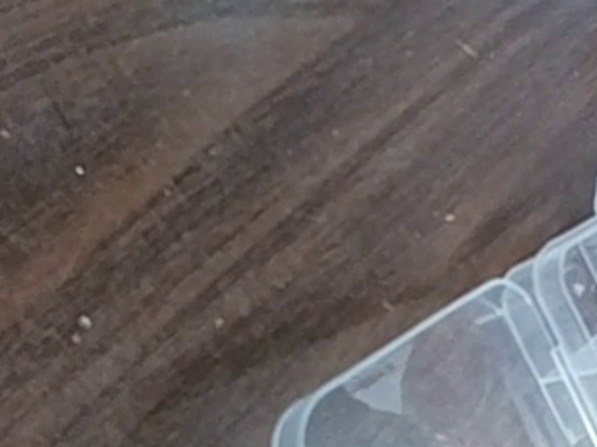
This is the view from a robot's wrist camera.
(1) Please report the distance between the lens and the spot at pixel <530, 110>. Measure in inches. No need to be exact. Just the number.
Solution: 7
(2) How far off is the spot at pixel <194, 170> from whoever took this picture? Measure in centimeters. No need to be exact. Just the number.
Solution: 12
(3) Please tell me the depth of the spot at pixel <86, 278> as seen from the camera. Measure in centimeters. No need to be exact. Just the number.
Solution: 11
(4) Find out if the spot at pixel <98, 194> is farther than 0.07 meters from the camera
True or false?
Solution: True
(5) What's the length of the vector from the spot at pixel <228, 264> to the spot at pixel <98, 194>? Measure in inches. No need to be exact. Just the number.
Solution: 1
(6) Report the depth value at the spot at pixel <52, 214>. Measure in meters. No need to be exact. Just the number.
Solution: 0.11
